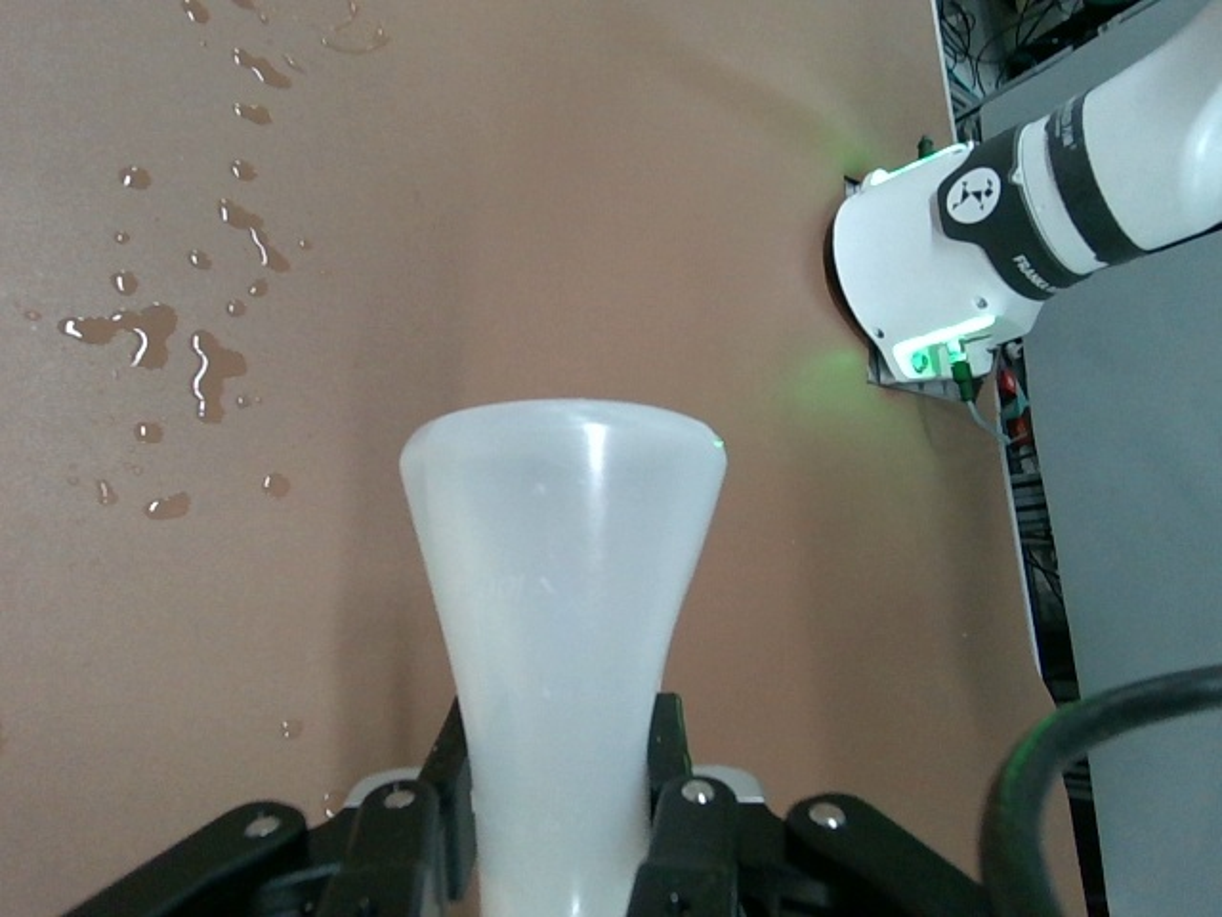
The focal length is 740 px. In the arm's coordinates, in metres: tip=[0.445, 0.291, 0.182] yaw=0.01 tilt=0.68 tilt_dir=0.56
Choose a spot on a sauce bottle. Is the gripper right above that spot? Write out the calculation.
Sauce bottle: pixel (562, 574)
Spot straight below the gripper: (337, 681)
Offset right in the image ≈ -0.025 m, after correcting for the viewing angle (in raw pixels, the point is right of the landing spot)
Offset up in the image ≈ 0.031 m
Image right, in the arm's axes = (cos(yaw), sin(yaw)) = (cos(0.01), sin(0.01)) = (1.000, 0.010)
Image up, in the arm's axes = (-sin(yaw), cos(yaw)) = (-0.010, 1.000)
Move = offset right × image right + offset up × image up = -0.025 × (1.000, 0.010) + 0.031 × (-0.010, 1.000) = (-0.025, 0.031) m
Goal = tip + move = (0.445, 0.291) + (-0.025, 0.031) = (0.420, 0.322) m
Distance to move = √((-0.025)² + 0.031²) = 0.040 m
Lined up (within 0.02 m)? 0.040 ≥ 0.02, so no
